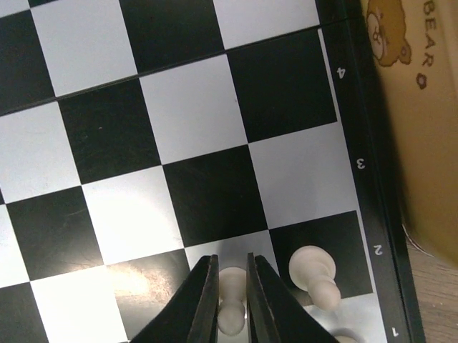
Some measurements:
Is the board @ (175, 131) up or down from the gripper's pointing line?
up
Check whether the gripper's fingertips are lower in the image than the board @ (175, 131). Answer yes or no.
yes
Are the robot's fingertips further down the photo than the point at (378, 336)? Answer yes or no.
no
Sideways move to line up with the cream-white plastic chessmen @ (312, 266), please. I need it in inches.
right 1.0 in
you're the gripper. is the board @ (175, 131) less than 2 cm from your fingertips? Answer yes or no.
no
